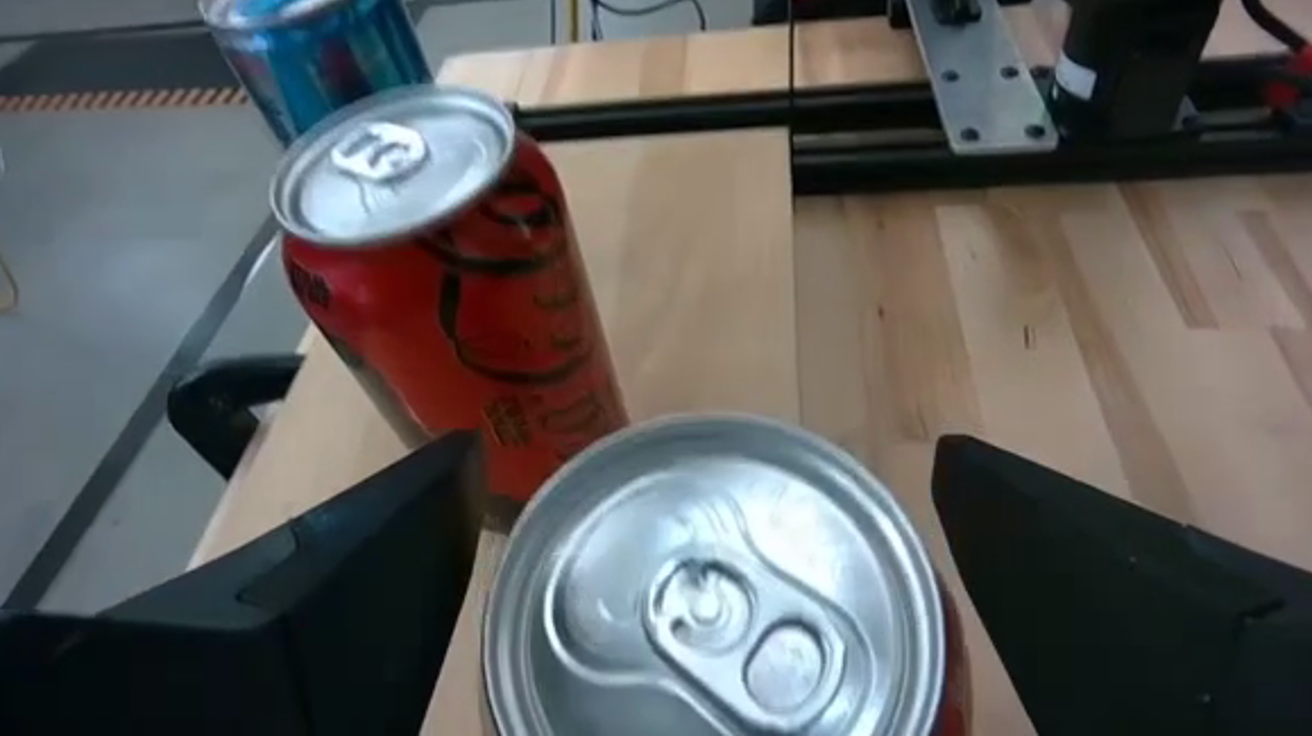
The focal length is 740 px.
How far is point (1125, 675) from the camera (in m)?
0.070
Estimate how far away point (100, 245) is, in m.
1.941
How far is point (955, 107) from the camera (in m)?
0.378
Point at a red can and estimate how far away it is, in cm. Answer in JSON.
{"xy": [458, 293], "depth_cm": 15.2}
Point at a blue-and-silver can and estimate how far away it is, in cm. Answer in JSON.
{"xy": [320, 23], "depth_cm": 19.5}
